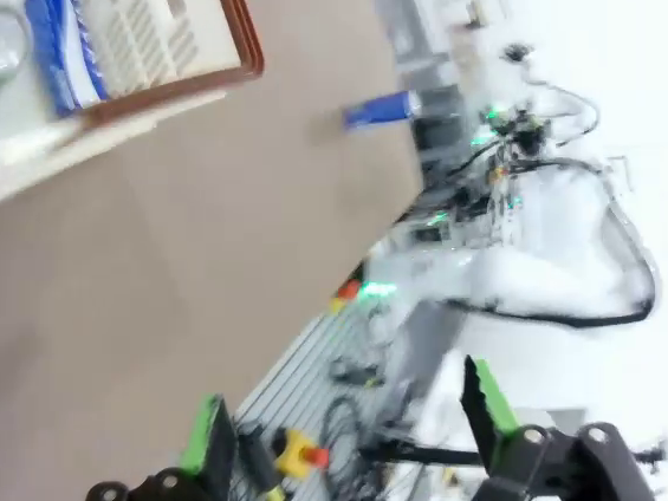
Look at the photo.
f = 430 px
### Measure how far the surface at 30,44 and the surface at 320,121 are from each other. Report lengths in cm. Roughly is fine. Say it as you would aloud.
Fifty-five centimetres.

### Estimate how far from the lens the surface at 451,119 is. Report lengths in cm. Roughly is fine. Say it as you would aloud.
Two hundred seventy-seven centimetres.

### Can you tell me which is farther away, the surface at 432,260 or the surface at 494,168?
The surface at 494,168.

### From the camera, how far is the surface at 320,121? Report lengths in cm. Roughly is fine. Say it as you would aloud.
Seventy-one centimetres.

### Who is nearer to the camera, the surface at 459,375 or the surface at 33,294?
The surface at 33,294.

